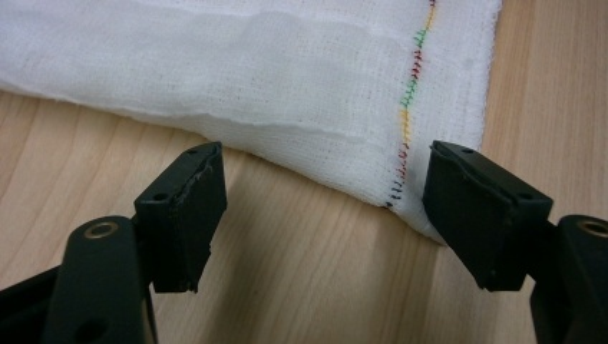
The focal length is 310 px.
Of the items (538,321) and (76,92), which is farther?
(76,92)

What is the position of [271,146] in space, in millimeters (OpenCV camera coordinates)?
(-11, -9, 106)

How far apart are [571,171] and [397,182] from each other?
7.1 centimetres

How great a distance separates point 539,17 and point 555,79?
3.3cm

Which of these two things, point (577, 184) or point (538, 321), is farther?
point (577, 184)

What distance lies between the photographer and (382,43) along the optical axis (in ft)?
0.398

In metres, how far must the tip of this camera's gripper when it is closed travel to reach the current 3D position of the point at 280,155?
0.013

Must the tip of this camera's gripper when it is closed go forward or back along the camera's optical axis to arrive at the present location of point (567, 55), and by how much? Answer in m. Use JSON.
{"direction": "forward", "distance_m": 0.025}

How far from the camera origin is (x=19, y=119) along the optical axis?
4.43 inches

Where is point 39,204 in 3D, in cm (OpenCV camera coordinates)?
(-8.8, 1.1, 10.2)

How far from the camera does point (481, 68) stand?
124 millimetres

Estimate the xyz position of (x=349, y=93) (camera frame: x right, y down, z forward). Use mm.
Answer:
(16, -28, 111)

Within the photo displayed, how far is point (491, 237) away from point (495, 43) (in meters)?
0.104

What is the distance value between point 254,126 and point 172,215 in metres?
0.049

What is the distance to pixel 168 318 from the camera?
0.302 feet

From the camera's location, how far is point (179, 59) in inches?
4.35

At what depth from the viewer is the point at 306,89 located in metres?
0.109

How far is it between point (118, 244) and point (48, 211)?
0.209ft

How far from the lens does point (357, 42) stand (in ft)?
0.393

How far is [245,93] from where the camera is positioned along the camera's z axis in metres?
0.104

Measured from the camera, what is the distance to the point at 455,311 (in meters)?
0.096

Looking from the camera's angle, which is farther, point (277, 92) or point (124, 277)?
point (277, 92)

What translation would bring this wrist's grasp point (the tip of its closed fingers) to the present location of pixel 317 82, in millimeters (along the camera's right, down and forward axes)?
(0, -27, 3)

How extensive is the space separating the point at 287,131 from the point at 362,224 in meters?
0.040

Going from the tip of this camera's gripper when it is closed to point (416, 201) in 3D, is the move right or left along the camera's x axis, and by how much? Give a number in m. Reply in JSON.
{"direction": "right", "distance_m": 0.031}
